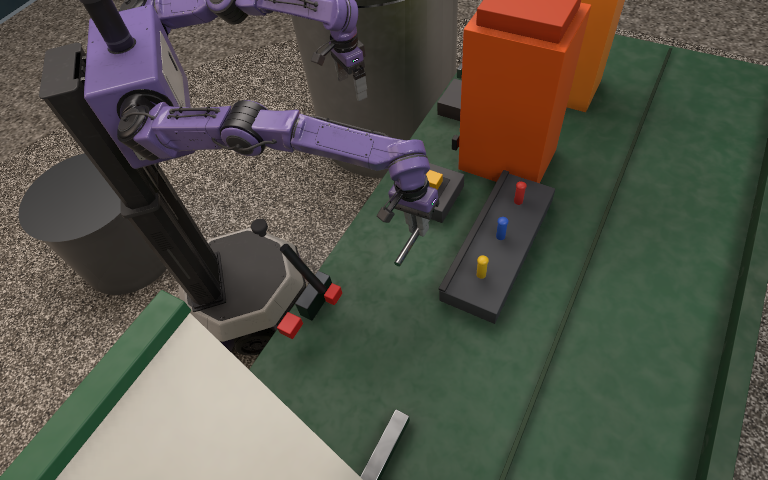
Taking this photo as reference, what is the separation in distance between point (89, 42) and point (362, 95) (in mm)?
684

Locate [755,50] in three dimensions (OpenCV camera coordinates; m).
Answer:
(2.083, -1.063, 2.984)

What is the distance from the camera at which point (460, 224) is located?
1384 mm

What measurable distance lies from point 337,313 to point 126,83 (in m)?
0.710

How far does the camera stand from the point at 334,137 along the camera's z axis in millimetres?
1026

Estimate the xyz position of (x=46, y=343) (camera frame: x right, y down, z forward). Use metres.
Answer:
(-1.459, 0.447, 2.300)

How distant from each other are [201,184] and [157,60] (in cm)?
156.6

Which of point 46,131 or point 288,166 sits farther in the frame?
point 46,131

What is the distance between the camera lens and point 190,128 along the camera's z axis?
43.12 inches

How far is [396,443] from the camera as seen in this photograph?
1.062m

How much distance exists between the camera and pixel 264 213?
261.4cm

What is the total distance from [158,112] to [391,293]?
66.2 centimetres

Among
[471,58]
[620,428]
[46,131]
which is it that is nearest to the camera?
[620,428]

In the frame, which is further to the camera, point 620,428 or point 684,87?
point 684,87

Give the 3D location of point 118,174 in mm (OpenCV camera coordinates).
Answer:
(-730, -180, 1463)

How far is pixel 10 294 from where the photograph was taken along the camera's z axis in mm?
2467

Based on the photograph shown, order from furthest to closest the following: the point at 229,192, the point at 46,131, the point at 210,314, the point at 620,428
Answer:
1. the point at 46,131
2. the point at 229,192
3. the point at 210,314
4. the point at 620,428

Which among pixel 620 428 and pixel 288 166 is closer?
pixel 620 428

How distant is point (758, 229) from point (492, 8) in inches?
31.26

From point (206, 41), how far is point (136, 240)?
1.827 metres

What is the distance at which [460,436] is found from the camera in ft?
3.538

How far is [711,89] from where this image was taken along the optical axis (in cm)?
158.8

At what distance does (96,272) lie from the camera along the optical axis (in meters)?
2.255
